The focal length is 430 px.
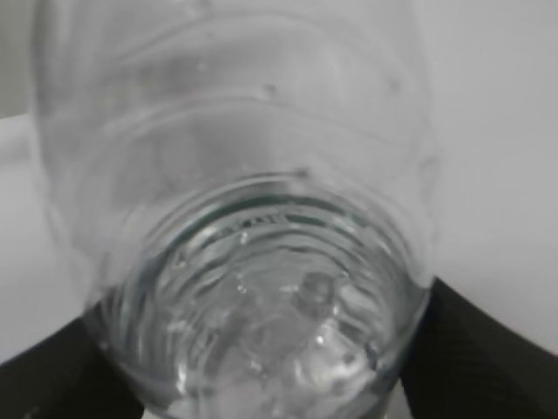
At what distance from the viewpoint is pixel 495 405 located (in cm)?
6.6

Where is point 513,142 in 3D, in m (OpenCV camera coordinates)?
(0.144, -0.032, 0.267)

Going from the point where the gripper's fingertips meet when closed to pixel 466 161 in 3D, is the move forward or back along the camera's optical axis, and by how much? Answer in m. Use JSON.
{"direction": "forward", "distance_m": 0.137}

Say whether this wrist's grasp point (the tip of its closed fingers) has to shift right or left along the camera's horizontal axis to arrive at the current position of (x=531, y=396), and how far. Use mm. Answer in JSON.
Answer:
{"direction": "right", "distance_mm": 36}

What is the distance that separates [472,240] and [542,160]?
0.272 ft

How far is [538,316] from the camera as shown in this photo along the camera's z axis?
18.4 centimetres

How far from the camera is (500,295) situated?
0.192 metres

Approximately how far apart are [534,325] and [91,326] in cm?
17.5

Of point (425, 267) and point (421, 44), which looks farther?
point (421, 44)

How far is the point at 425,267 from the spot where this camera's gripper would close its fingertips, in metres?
0.113

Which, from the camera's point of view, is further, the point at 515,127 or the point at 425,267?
the point at 515,127

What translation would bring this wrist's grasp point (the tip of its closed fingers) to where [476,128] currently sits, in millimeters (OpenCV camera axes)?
(128, -68, 158)

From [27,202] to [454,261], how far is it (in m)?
0.236

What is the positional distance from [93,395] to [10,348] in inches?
5.52

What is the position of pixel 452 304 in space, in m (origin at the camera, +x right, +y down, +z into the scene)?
(0.036, 0.023, 0.091)

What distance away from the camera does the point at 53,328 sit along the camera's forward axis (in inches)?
7.54

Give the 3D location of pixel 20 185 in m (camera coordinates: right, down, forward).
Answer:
(-0.158, -0.005, 0.261)

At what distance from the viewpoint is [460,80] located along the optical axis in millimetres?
320

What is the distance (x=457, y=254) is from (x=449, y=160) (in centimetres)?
7.2

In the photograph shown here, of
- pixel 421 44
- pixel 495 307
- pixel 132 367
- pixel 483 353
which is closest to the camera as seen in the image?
pixel 483 353

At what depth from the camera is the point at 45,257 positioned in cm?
22.1

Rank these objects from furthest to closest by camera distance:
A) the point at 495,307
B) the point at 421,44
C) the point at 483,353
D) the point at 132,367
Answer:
the point at 421,44 > the point at 495,307 > the point at 132,367 > the point at 483,353

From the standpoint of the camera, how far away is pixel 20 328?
19.1cm

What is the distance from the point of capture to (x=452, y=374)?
0.082 metres

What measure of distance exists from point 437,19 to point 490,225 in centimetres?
25.1

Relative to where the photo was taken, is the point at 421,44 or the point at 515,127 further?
the point at 421,44

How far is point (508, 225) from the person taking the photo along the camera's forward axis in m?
0.221
